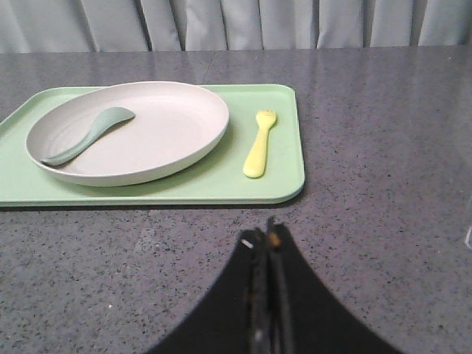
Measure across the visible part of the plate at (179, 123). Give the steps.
True size ~ 21.6 cm
Opposite edges: (27, 151), (228, 117)
Apparent size = sqrt((228 - 27)**2 + (151 - 117)**2) = 204 px
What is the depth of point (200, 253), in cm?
33.1
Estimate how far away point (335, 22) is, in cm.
74.5
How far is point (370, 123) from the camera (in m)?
0.508
